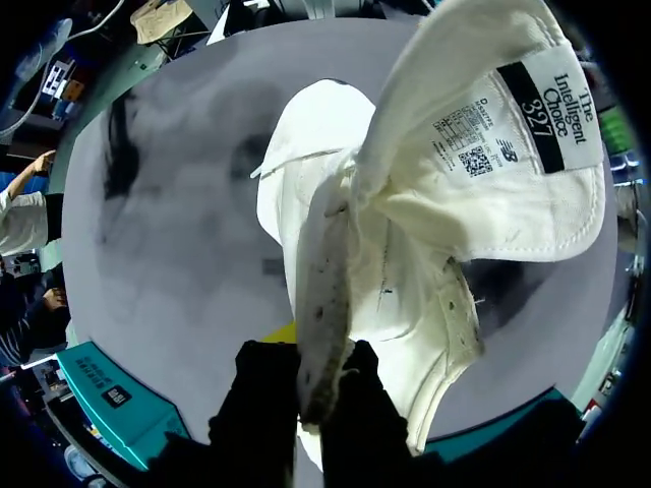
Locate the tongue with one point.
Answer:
[509, 131]

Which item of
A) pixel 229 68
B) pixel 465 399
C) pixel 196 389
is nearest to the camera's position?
pixel 465 399

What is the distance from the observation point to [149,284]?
0.222m

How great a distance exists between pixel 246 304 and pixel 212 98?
25.2 cm

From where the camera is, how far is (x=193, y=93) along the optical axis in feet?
0.674

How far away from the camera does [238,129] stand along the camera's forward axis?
197mm

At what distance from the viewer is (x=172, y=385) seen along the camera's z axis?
8.94 inches

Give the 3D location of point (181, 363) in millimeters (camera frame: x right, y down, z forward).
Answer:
(-189, 166, 220)

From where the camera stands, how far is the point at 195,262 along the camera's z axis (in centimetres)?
20.9

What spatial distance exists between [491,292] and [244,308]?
0.858 feet

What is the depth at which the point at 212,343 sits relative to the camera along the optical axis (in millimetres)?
211

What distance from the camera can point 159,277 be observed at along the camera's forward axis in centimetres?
21.8

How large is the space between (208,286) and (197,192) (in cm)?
10.3

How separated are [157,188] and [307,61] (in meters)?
0.244

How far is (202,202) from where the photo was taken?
205 millimetres

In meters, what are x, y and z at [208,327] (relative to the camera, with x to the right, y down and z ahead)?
(-0.126, 0.096, 0.210)

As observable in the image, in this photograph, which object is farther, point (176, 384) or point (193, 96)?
point (176, 384)

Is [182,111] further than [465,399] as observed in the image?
Yes
